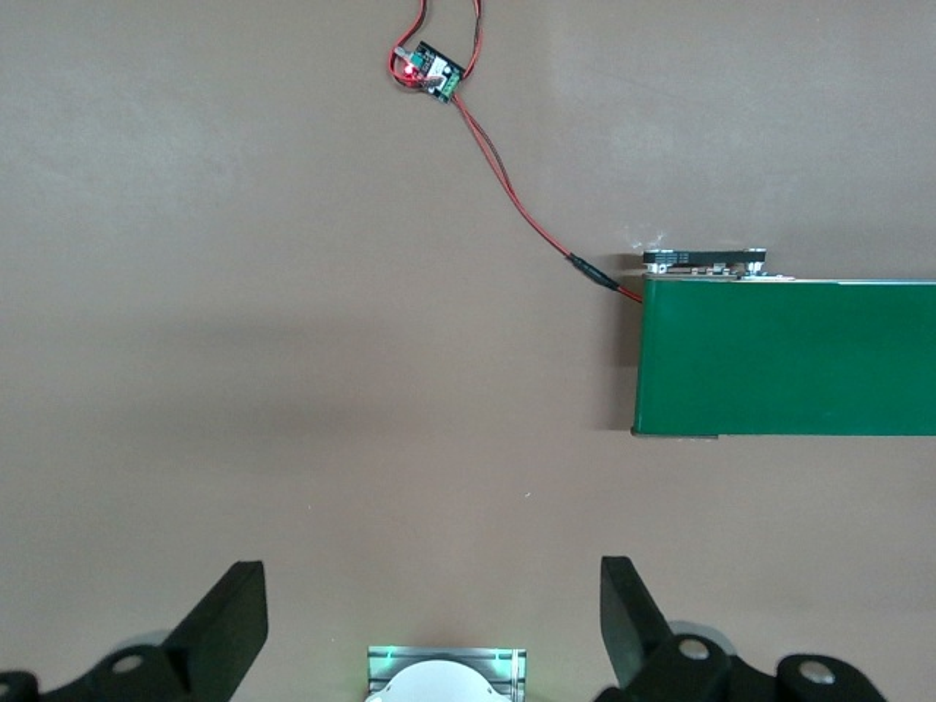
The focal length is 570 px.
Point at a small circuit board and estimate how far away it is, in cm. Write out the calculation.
Position in the image: (436, 73)
Edges: (398, 48), (456, 88)
Size in the image = sqrt((456 - 398)^2 + (88 - 48)^2) = 70 px
True size: about 6.4 cm
Depth = focal length * true size / size in the image = 570 * 6.4 / 70 = 52.1 cm
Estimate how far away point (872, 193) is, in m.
0.555
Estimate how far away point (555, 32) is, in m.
0.525
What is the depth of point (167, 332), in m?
0.601
